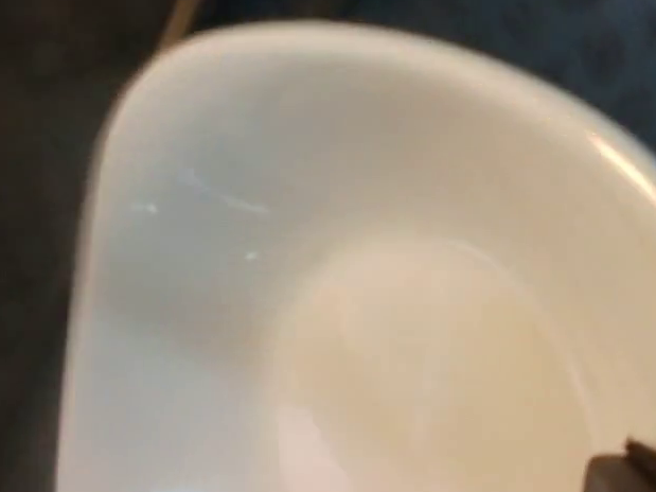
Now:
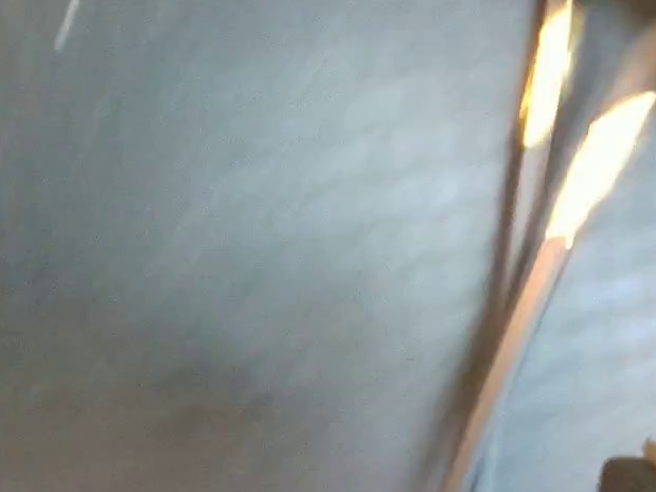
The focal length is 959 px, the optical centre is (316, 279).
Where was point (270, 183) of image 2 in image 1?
out of view
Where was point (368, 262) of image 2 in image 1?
out of view
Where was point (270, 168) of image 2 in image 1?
out of view
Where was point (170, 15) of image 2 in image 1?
out of view
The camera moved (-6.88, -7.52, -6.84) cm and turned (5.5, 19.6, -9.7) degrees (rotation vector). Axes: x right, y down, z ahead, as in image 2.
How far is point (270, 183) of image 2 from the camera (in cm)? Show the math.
In image 1: out of view, so can't triangulate
Depth by eye ≈ 26.7 cm
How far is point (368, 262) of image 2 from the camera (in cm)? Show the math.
In image 1: out of view, so can't triangulate
Depth by eye ≈ 27.0 cm
